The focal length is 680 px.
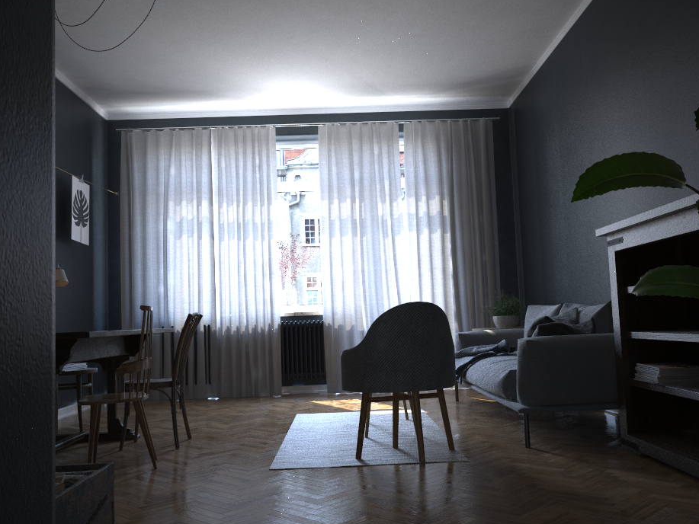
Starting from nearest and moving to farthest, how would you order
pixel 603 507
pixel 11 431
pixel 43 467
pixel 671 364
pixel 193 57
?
pixel 11 431
pixel 43 467
pixel 603 507
pixel 671 364
pixel 193 57

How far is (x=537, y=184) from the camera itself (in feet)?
20.7

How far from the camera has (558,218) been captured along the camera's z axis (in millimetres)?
5738

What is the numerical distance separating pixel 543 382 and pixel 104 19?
398 centimetres

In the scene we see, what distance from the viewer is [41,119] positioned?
58.0 inches

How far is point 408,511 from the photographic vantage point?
8.36 ft

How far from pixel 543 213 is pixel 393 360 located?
3286mm

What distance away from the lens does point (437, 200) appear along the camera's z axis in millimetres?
7001

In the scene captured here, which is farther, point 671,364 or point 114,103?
point 114,103

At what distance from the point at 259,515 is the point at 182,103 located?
5.22 m

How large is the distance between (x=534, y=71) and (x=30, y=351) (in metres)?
5.75

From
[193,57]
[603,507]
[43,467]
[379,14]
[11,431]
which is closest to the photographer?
[11,431]

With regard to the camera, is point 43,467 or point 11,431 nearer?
point 11,431

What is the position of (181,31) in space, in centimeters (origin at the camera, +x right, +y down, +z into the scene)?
(-130, -178, 524)

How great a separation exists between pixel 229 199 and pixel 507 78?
3011 millimetres

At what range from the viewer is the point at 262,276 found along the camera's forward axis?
6.89 meters

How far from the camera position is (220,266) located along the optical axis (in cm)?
687

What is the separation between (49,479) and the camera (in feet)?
4.75

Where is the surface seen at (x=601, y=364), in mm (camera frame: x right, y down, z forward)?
(1352, 551, 3611)

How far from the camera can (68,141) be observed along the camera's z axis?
6181mm

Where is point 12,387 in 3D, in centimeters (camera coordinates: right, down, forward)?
(-64, 24, 130)

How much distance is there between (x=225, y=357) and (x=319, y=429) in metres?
2.50

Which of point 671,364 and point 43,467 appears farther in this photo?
point 671,364
